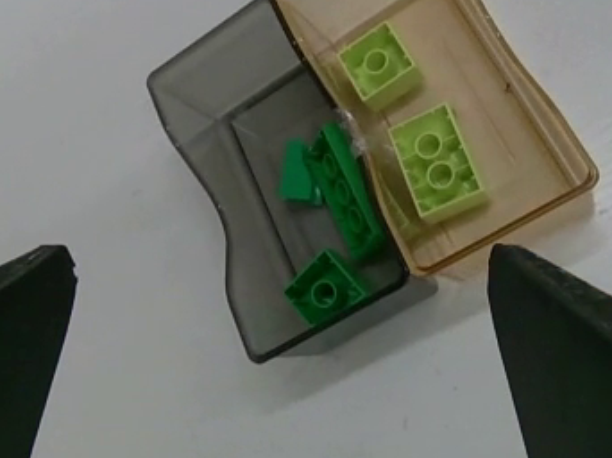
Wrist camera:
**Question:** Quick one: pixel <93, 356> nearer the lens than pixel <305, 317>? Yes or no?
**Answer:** No.

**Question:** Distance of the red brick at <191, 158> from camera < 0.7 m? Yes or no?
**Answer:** This image doesn't seem to have a red brick in it.

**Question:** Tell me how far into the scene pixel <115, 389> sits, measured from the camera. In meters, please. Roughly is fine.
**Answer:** 0.41 m.

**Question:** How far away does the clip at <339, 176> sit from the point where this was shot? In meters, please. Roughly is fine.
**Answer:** I don't see the clip anywhere in the frame.

